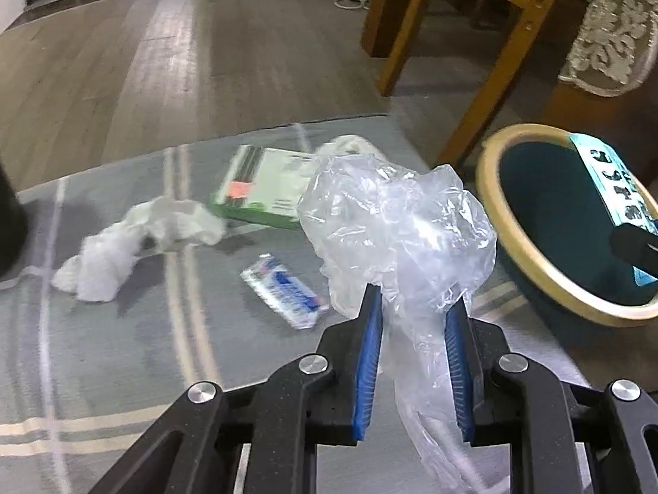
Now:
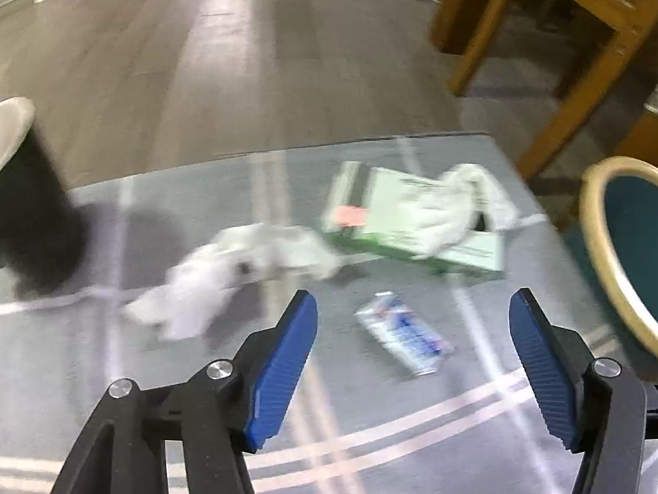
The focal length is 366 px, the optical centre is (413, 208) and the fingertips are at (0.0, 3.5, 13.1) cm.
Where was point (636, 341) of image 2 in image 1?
[546, 297]
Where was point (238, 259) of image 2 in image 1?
[143, 233]
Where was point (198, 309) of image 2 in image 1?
[106, 273]
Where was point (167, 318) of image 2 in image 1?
[80, 280]
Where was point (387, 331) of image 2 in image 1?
[265, 289]
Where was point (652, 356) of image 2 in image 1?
[568, 312]
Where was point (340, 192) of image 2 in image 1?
[232, 170]
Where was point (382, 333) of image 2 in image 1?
[261, 291]
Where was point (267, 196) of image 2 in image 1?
[173, 180]
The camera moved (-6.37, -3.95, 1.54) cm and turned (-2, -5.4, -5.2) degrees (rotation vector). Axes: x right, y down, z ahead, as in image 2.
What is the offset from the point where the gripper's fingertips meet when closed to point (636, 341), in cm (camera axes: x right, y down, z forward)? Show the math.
In image 1: (546, 297)
Lens distortion: too large to triangulate
Depth ~ 25.1 cm
Right of the camera ~ 18.7 cm
Down from the camera ~ 11.1 cm
Offset = (right, down, depth) - fingertips = (18.7, 11.1, 25.1) - (0.0, 3.5, 13.1) = (18.7, 7.6, 12.0) cm
Would the fingertips close on that exact spot? no
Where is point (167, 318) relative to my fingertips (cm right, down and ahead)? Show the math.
In image 1: (80, 280)
Lens distortion: too large to triangulate
Depth ~ 16.3 cm
Right of the camera ~ -13.7 cm
Down from the camera ~ 6.1 cm
Offset = (right, down, depth) - fingertips = (-13.7, 6.1, 16.3) - (0.0, 3.5, 13.1) = (-13.7, 2.6, 3.2) cm
Would the fingertips close on that exact spot? no
